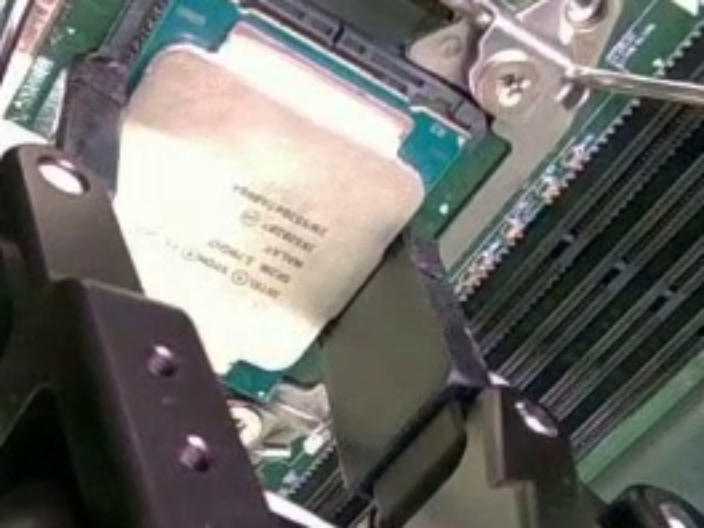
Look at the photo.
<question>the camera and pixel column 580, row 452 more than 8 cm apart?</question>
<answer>Yes.</answer>
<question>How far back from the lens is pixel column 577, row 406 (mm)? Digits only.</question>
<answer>187</answer>
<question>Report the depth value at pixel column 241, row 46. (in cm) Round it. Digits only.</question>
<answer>14</answer>
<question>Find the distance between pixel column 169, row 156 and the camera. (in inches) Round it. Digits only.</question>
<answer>5</answer>
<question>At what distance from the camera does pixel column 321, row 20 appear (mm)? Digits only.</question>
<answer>140</answer>
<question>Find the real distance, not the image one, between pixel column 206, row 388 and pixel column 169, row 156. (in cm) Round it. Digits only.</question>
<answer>6</answer>
